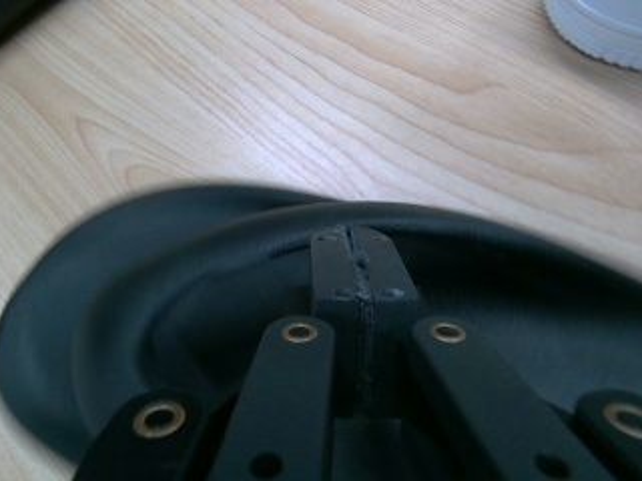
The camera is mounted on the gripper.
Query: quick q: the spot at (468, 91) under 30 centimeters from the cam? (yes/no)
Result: yes
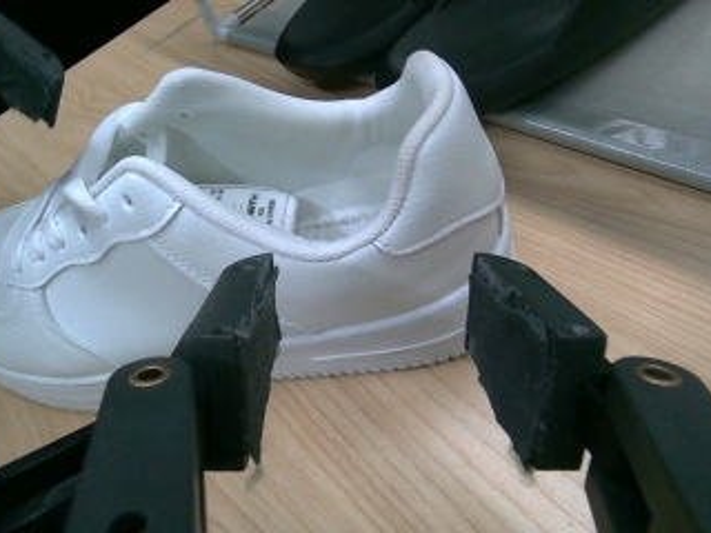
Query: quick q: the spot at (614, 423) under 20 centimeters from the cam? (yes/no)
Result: yes
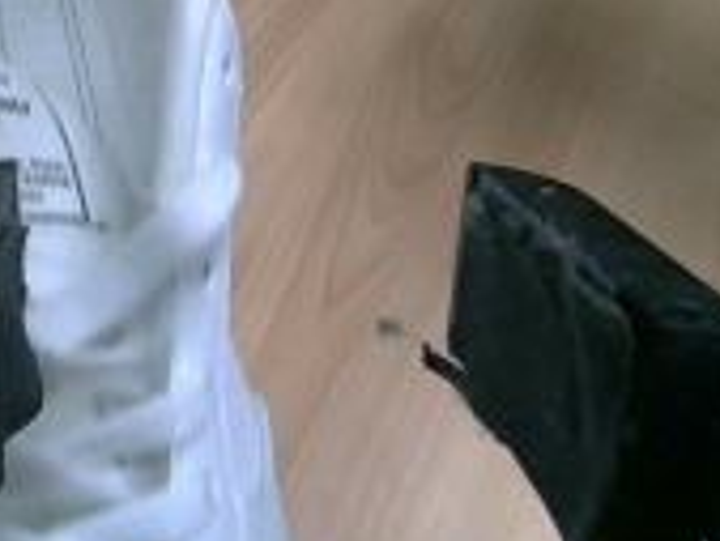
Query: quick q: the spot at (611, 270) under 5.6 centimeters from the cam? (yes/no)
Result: no
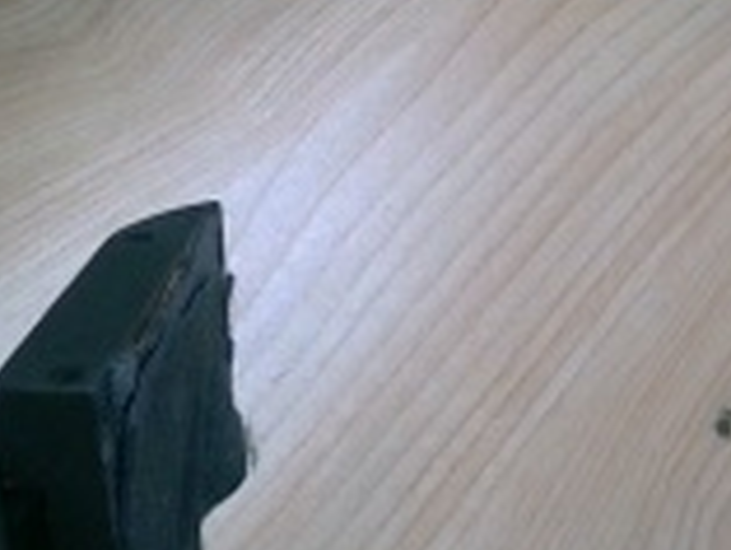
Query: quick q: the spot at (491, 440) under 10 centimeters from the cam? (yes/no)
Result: no
